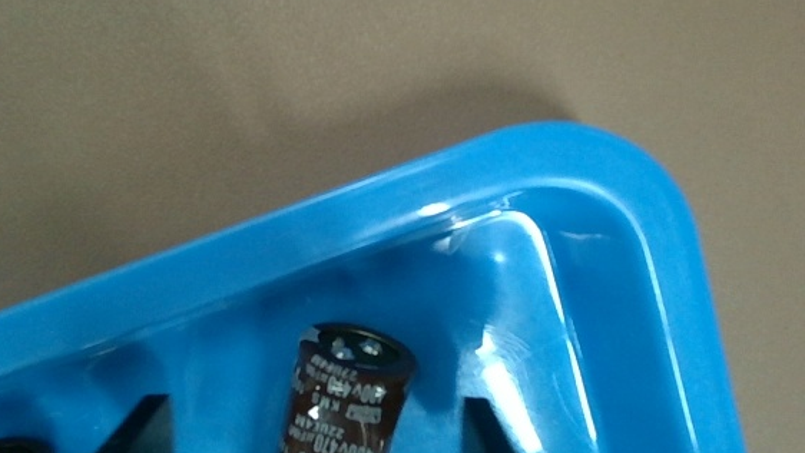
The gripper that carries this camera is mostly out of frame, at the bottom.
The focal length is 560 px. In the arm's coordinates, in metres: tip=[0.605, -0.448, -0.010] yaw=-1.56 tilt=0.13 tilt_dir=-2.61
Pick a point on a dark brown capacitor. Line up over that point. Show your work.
Dark brown capacitor: at (334, 446)
Spot straight below the gripper: (316, 432)
Error right in the picture ~ 0.004 m
Error up in the picture ~ 0.018 m (measured parallel to the ground, though from here the point appears below the landing spot)
Picture right, in the arm's axes = (cos(yaw), sin(yaw)) = (cos(-1.56), sin(-1.56)) = (0.011, -1.000)
Picture up, in the arm's axes = (-sin(yaw), cos(yaw)) = (1.000, 0.011)
Move = error right * picture right + error up * picture up = 0.004 * (0.011, -1.000) + 0.018 * (1.000, 0.011) = (0.018, -0.004) m
Goal = tip + move = (0.605, -0.448) + (0.018, -0.004) = (0.623, -0.452) m
Distance to move = sqrt(0.018**2 + (-0.004)**2) = 0.018 m
Lined up to begin with (within 0.02 m)? 0.018 < 0.02, so yes
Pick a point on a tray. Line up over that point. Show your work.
Tray: at (563, 301)
Spot straight below the gripper: (316, 432)
Error right in the picture ~ 0.069 m
Error up in the picture ~ 0.040 m
Picture right, in the arm's axes = (cos(yaw), sin(yaw)) = (cos(-1.56), sin(-1.56)) = (0.011, -1.000)
Picture up, in the arm's axes = (-sin(yaw), cos(yaw)) = (1.000, 0.011)
Move = error right * picture right + error up * picture up = 0.069 * (0.011, -1.000) + 0.040 * (1.000, 0.011) = (0.041, -0.069) m
Goal = tip + move = (0.605, -0.448) + (0.041, -0.069) = (0.646, -0.517) m
Distance to move = sqrt(0.041**2 + (-0.069)**2) = 0.080 m
Lined up to begin with (within 0.02 m)? 0.080 >= 0.02, so no
